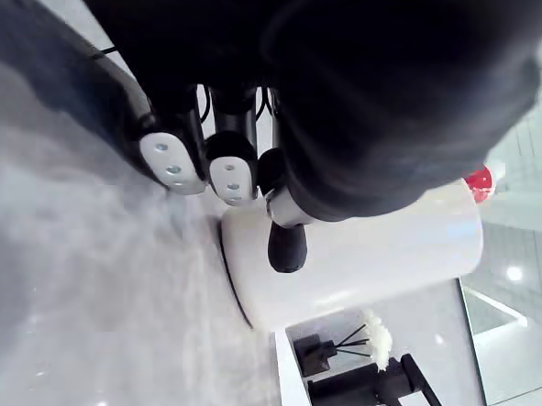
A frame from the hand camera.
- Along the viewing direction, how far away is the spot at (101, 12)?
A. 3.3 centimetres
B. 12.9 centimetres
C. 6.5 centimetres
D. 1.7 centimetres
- C
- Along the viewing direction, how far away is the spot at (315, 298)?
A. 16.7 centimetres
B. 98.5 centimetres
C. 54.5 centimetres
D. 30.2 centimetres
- A
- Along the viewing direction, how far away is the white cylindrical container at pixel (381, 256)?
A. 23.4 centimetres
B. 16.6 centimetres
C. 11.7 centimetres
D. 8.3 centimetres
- B
